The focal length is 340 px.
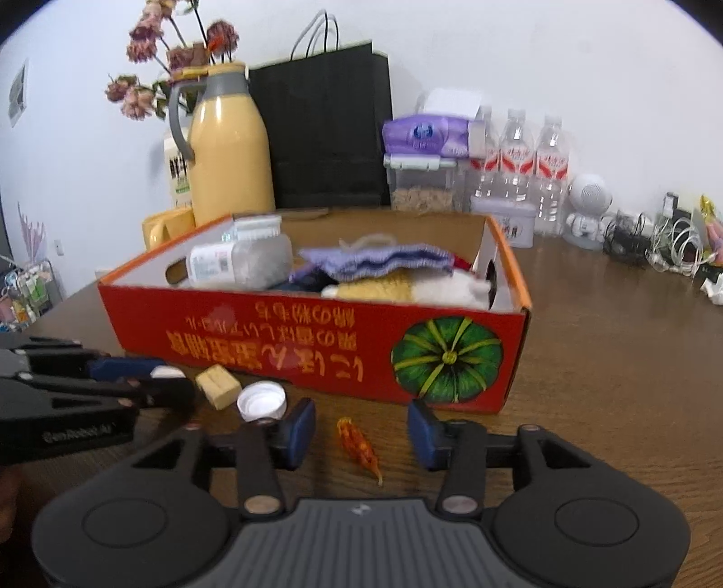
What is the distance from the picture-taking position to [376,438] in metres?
0.177

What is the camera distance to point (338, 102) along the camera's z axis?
0.452 metres

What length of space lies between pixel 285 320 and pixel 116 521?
0.147m

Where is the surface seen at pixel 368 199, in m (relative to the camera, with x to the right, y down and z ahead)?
(0.009, -0.206, 0.519)

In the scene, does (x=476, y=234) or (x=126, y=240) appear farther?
(x=126, y=240)

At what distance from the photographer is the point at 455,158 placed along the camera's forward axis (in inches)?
16.50

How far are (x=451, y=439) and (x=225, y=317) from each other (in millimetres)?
156

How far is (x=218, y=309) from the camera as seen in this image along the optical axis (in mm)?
192

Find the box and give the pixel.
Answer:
(316, 335)

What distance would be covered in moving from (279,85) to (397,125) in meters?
0.235

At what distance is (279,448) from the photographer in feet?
0.281

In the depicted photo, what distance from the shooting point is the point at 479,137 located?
423mm

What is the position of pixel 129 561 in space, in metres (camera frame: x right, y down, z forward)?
(-0.037, 0.037, 0.033)

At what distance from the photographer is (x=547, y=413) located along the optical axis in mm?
181

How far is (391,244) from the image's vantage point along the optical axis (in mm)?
246

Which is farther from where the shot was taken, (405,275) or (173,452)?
(405,275)

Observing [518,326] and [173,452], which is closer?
[173,452]

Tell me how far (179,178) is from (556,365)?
661mm
